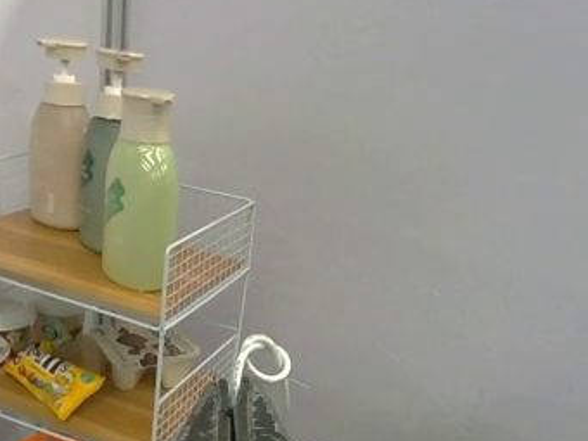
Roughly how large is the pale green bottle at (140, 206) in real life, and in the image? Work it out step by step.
True size ≈ 18.1 cm
Endpoints: (136, 289), (148, 90)
Apparent size = √((148 - 136)² + (289 - 90)²) = 199 px
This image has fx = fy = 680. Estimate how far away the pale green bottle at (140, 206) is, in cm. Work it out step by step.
Depth = focal length × true size / apparent size = 680 × 18.1 / 199 = 61.8 cm
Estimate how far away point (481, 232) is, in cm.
82.3
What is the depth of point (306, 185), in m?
0.913
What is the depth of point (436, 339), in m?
0.889
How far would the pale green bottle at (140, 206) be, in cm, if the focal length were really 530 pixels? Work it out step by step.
Depth = focal length × true size / apparent size = 530 × 18.1 / 199 = 48.2 cm
